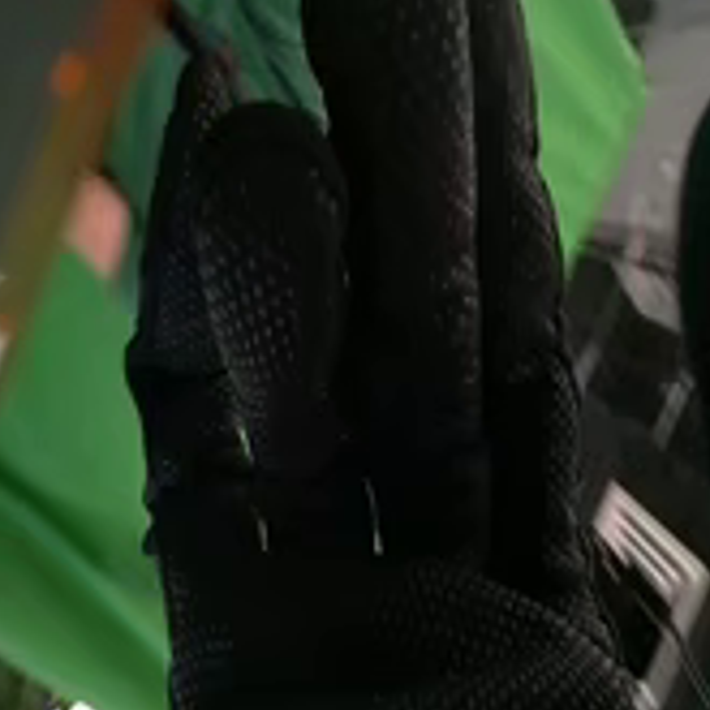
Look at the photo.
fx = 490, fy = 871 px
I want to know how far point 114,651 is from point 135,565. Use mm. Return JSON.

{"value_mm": 151}

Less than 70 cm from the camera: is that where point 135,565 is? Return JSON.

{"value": false}

